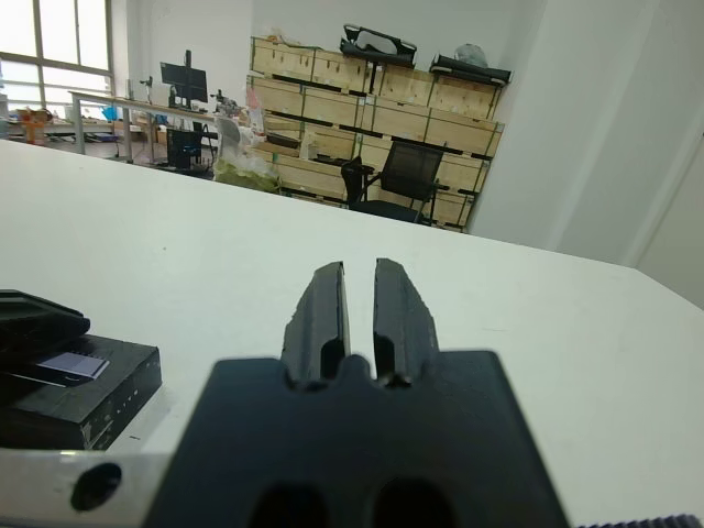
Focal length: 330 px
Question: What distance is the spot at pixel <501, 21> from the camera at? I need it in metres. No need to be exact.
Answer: 2.28 metres.

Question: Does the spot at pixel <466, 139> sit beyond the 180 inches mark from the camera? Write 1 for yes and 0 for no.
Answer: 0

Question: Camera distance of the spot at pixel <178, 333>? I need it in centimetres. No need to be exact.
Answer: 23 centimetres.

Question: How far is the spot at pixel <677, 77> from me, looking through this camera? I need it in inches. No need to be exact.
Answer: 67 inches.

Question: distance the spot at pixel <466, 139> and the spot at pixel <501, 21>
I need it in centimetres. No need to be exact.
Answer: 86 centimetres.

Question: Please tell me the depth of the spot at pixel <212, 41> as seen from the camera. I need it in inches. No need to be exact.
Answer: 119 inches.

